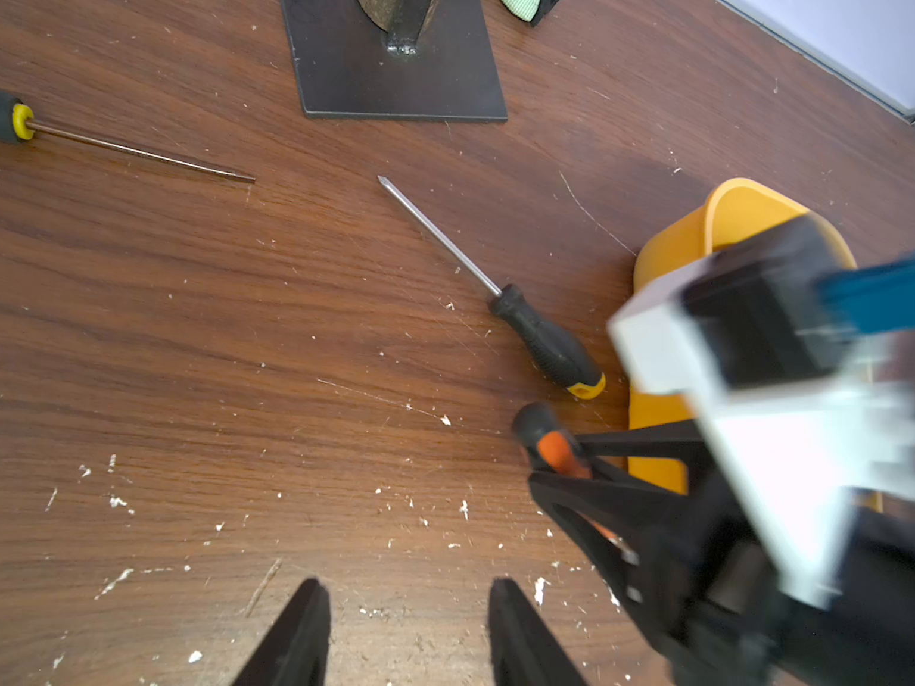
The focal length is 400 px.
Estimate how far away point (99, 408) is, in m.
0.185
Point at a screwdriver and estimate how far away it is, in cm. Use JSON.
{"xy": [564, 359], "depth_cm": 25.1}
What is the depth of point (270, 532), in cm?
20.2
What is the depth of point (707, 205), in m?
0.249
